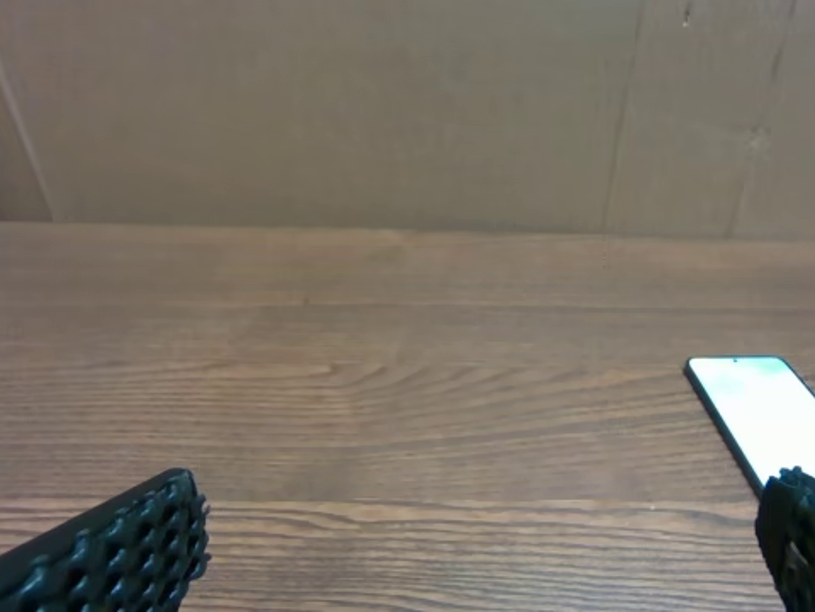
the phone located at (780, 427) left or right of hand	right
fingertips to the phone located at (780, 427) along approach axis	20.5cm
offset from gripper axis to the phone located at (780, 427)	right 19.2cm, down 14.6cm
